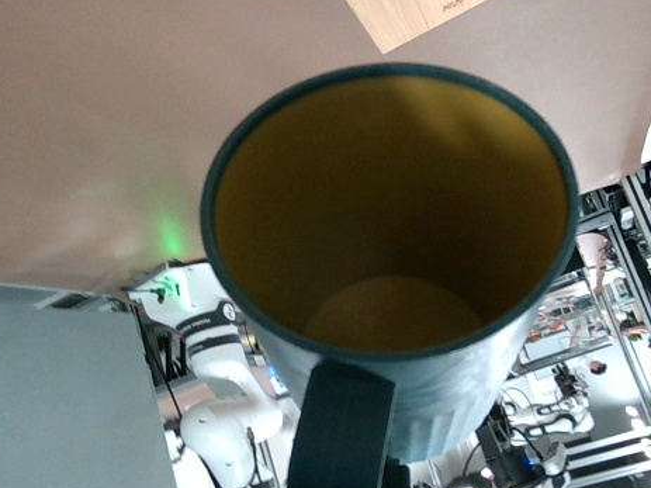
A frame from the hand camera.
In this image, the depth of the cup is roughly 17.2 centimetres.
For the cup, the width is 7.8 centimetres.
